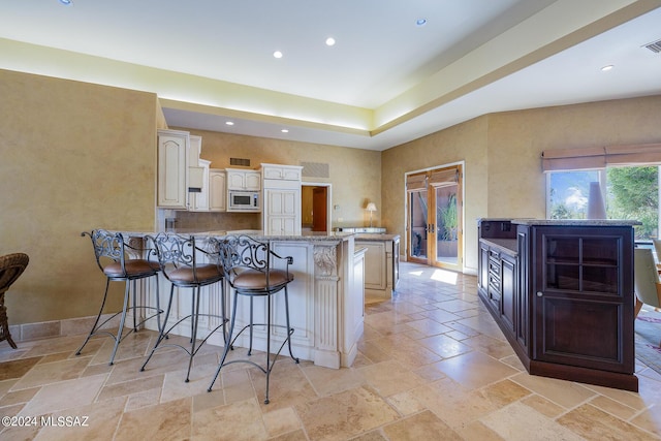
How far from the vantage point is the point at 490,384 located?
2021mm

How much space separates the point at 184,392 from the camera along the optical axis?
1.92 m

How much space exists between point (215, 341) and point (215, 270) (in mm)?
847

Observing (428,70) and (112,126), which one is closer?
(112,126)

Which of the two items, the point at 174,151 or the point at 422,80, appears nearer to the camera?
the point at 174,151

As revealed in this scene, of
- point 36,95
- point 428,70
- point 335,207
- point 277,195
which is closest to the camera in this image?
point 36,95

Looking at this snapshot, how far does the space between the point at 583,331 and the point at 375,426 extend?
1734 mm

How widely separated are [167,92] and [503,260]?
6.08m

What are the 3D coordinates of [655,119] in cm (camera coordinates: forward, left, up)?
(448, -533, 166)

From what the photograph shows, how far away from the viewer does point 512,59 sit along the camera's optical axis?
393 cm

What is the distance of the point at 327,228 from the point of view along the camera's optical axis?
7.71 meters

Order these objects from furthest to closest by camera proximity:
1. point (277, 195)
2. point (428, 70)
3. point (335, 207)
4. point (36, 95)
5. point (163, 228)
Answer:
1. point (335, 207)
2. point (277, 195)
3. point (428, 70)
4. point (163, 228)
5. point (36, 95)

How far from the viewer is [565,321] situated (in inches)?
82.5

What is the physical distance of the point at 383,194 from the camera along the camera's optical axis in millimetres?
8516

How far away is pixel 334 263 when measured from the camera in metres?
2.16

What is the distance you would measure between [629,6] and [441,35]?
1963 millimetres

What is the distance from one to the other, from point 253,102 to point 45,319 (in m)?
4.82

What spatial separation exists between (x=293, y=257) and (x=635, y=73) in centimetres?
542

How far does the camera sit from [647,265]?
2676 mm

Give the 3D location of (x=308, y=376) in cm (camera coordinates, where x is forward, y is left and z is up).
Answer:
(211, 17, -120)

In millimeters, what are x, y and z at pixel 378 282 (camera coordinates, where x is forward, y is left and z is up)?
(4324, -762, -983)

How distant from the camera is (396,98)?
629cm

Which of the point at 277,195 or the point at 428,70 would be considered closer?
the point at 428,70
